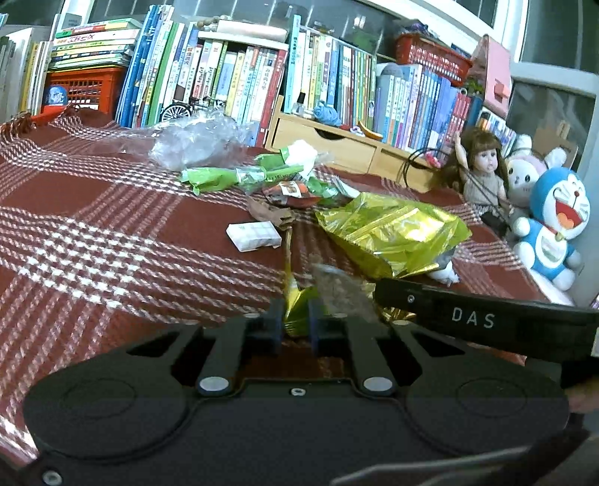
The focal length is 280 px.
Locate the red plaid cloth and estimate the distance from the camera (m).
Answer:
(112, 239), 0.178 m

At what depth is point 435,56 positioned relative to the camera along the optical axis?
554mm

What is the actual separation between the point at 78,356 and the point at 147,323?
0.151 feet

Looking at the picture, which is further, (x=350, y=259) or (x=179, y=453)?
(x=350, y=259)

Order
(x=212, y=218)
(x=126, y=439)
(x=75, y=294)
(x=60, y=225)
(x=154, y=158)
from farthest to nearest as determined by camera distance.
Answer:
(x=154, y=158) > (x=212, y=218) > (x=60, y=225) > (x=75, y=294) > (x=126, y=439)

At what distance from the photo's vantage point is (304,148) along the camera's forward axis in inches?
13.11

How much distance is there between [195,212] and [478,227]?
1.709 feet

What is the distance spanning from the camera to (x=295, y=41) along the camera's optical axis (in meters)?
0.519

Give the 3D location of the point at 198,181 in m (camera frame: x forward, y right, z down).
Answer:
(0.273, -0.103, -0.056)

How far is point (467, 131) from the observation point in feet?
1.842

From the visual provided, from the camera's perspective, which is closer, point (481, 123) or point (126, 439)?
point (126, 439)

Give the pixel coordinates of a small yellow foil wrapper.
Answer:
[296,300]

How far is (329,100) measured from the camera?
0.611m

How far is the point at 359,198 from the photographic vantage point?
300 mm

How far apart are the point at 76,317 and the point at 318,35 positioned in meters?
0.688

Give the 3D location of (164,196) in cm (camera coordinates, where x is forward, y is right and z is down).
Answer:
(25.7, -13.4, -3.9)

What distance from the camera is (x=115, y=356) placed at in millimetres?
61

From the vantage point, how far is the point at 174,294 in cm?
15.8

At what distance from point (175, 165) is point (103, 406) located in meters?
0.293
